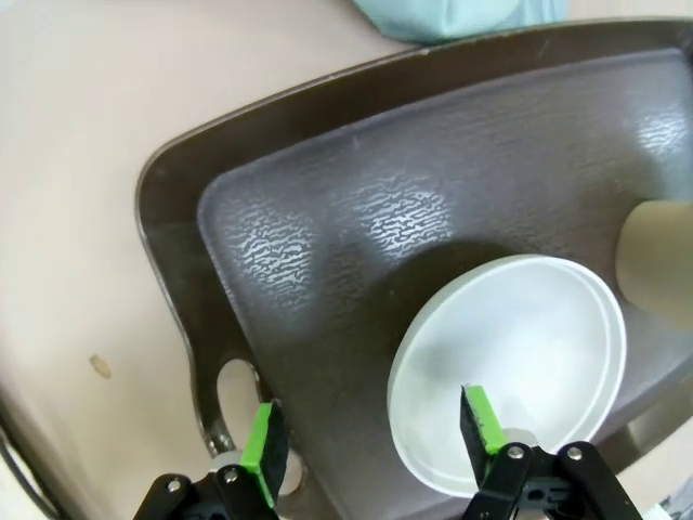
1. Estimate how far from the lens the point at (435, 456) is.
About 16 centimetres.
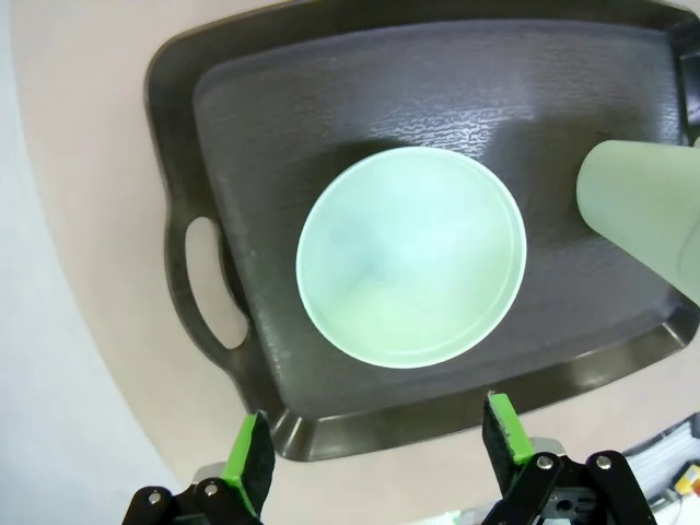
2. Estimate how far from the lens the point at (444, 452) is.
About 34 centimetres.
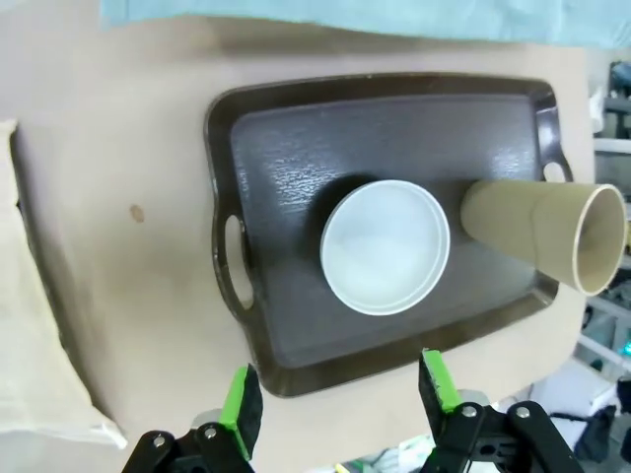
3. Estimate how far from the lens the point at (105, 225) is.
About 27 centimetres.
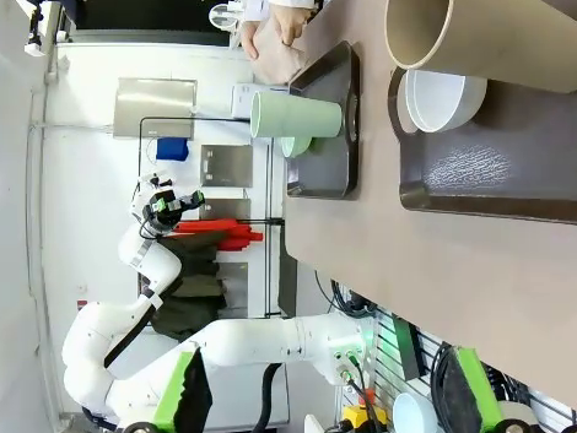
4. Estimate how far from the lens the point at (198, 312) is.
About 418 centimetres.
